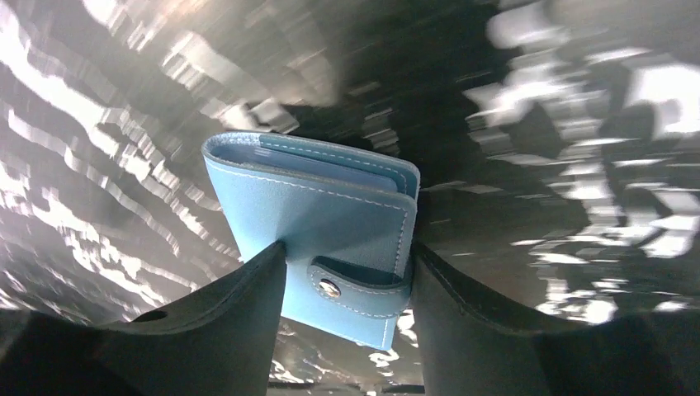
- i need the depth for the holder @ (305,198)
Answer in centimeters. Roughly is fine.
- Its depth is about 12 cm.
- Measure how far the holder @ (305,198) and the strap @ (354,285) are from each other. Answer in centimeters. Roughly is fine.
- Around 4 cm, point to point.
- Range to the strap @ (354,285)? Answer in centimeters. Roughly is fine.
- 13 cm from the camera.
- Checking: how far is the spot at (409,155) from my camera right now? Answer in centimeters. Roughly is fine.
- Looks like 12 cm.
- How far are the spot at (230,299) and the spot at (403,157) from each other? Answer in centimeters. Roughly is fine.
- That's roughly 7 cm.
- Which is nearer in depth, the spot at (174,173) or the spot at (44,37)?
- That would be the spot at (44,37).
